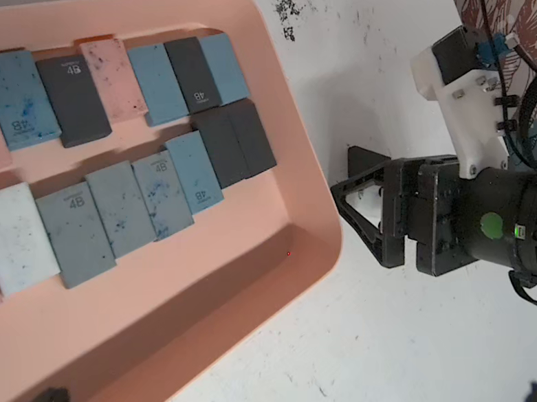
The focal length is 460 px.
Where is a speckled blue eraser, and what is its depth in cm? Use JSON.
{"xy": [14, 87], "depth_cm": 23.1}
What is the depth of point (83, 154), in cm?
25.3
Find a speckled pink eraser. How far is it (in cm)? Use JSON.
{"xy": [106, 53], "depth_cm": 26.6}
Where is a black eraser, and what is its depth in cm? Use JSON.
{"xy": [183, 49], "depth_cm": 29.7}
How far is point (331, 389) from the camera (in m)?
0.328
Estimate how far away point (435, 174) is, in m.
0.286
